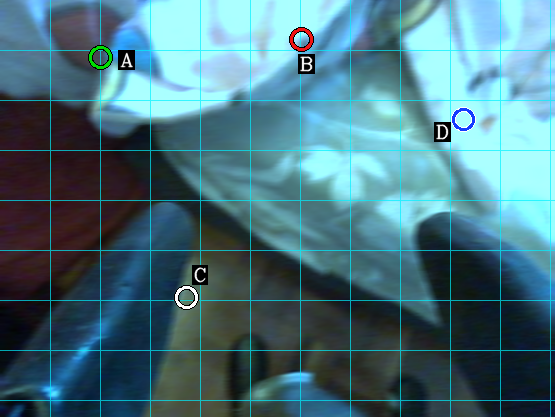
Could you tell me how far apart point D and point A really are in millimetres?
301 mm
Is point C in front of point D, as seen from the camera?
no
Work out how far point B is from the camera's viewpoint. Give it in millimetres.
214 mm
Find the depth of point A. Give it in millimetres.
274 mm
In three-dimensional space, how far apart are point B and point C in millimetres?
551 mm
